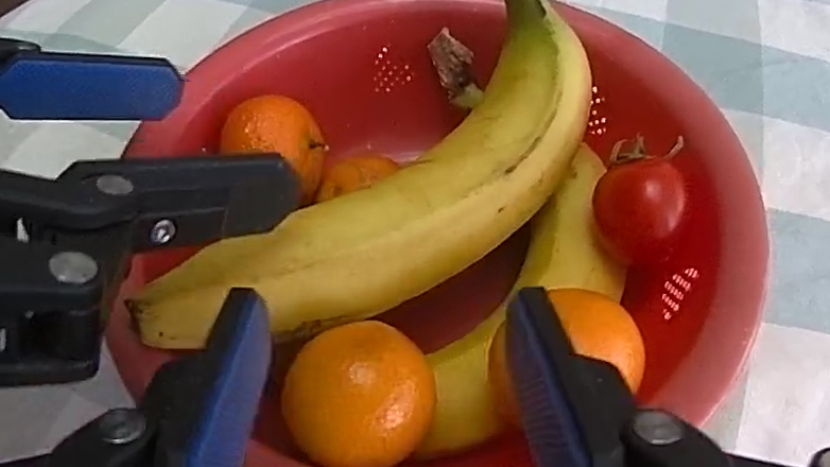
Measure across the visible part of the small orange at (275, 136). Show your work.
Physical size ≈ 3.6 cm
Endpoints: (231, 110), (323, 165)
Size in the image = √((323 - 231)² + (165 - 110)²) = 107 px
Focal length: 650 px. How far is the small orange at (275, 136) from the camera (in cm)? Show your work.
Distance from the camera = focal length × physical size / size in the image = 650 × 3.6 / 107 = 21.9 cm
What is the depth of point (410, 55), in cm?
25.1
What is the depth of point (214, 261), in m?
0.15
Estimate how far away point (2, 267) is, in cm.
7.6
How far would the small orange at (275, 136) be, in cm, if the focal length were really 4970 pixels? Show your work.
Distance from the camera = focal length × physical size / size in the image = 4970 × 3.6 / 107 = 167.2 cm
